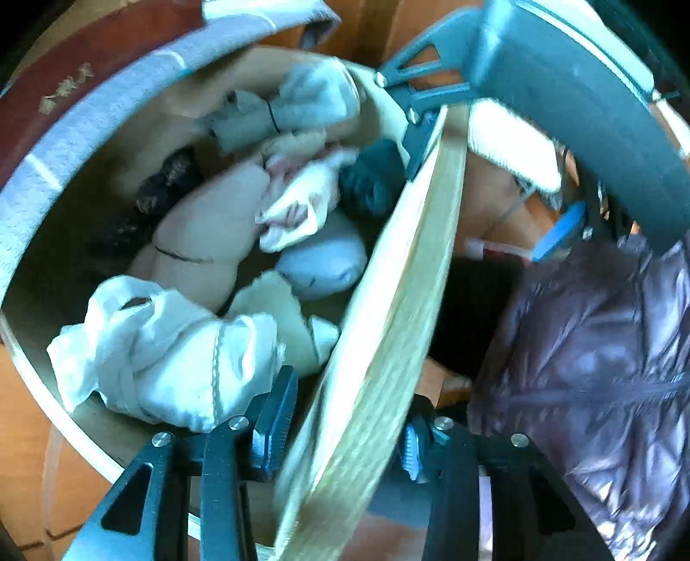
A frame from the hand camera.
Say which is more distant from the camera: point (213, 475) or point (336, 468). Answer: Point (336, 468).
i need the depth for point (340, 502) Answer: 6.9 cm.
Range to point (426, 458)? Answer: 6.7 cm.
